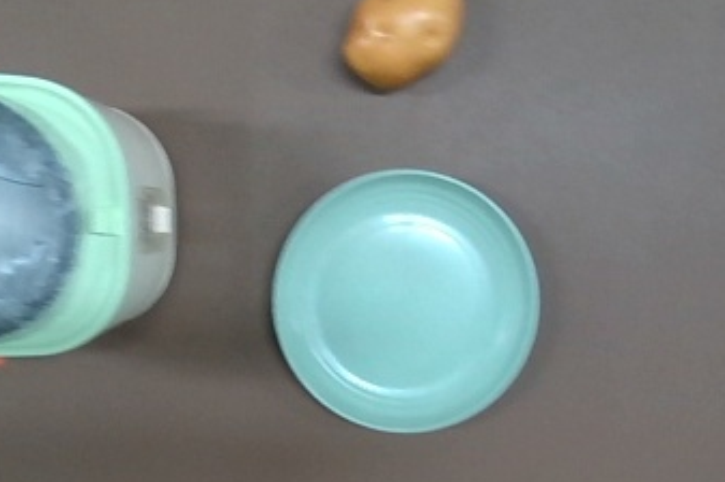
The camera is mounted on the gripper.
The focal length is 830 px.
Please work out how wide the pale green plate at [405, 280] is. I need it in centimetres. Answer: About 20 centimetres.
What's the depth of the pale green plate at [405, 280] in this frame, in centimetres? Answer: About 64 centimetres.
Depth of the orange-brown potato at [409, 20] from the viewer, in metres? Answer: About 0.56 metres.
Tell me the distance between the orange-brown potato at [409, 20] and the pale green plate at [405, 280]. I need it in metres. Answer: About 0.19 metres.
